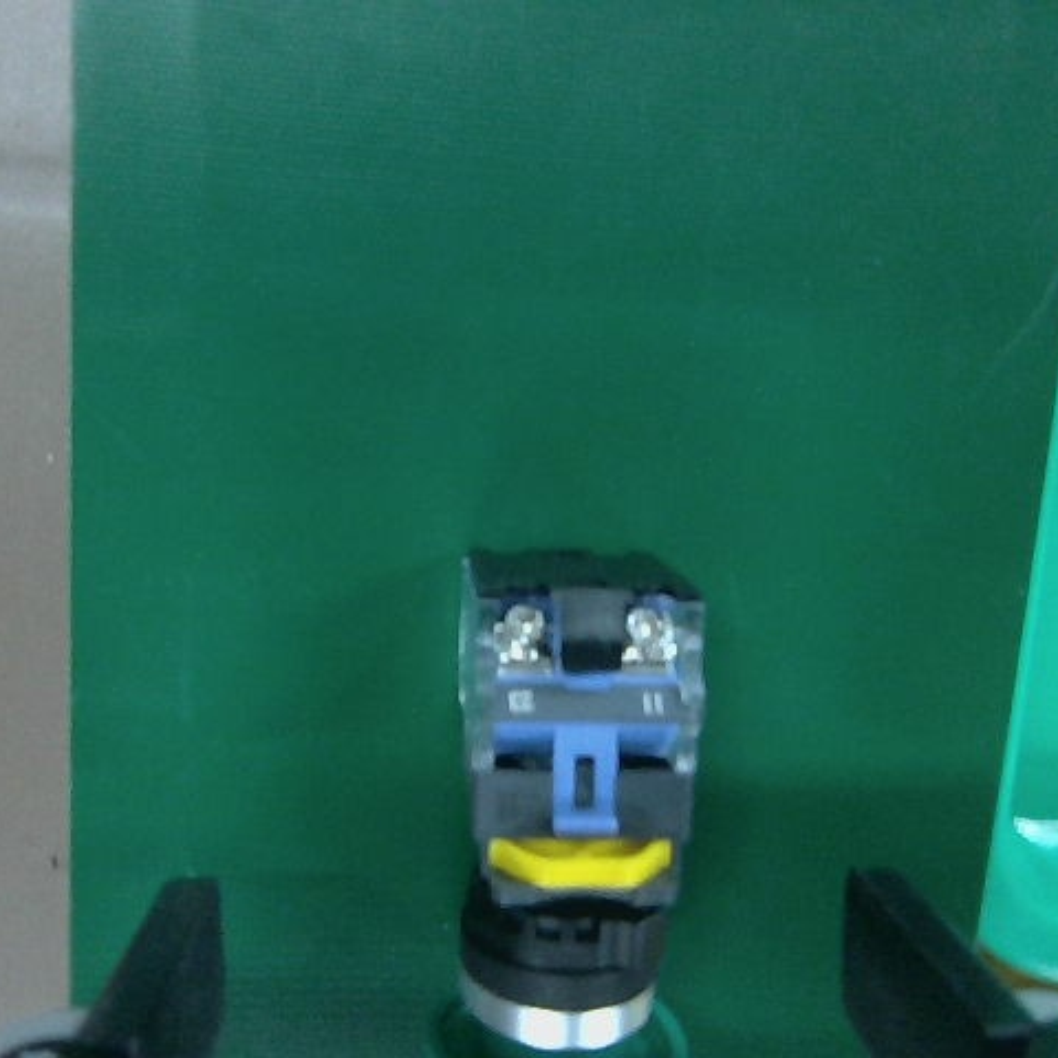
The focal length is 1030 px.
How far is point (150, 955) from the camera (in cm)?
12.3
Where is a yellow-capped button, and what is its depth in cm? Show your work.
Position in the image: (538, 860)
Endpoints: (492, 864), (668, 864)
Span in pixels = 668 - 492 = 176 px
Actual span ≈ 2.5 cm
Depth = focal length · actual span / span in pixels = 1030 · 2.5 / 176 = 14.6 cm
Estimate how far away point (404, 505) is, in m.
0.154
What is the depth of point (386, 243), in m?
0.149
